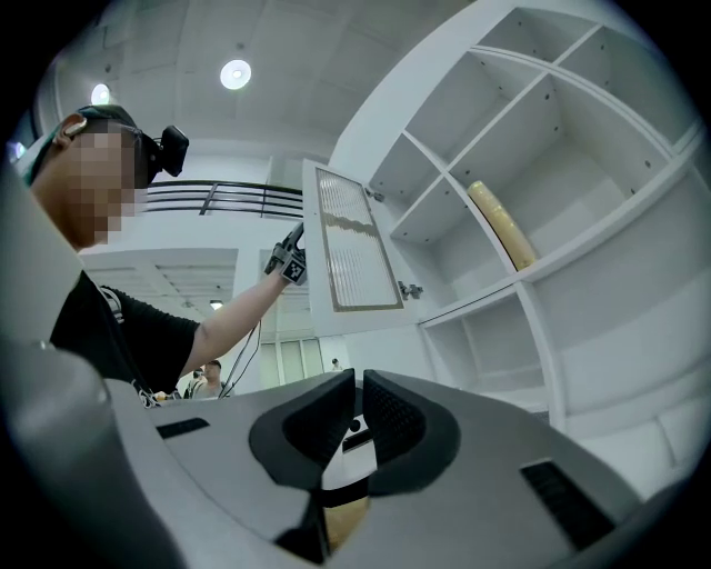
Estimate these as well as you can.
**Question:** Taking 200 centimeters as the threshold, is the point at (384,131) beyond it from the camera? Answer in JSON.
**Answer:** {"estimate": false}

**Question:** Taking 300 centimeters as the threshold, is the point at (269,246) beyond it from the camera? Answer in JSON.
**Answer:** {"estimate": false}

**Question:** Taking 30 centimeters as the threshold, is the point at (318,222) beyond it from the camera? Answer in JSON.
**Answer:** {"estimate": true}

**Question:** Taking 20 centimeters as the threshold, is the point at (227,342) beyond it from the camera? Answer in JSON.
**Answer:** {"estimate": true}

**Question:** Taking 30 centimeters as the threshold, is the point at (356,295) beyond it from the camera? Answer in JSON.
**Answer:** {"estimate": true}

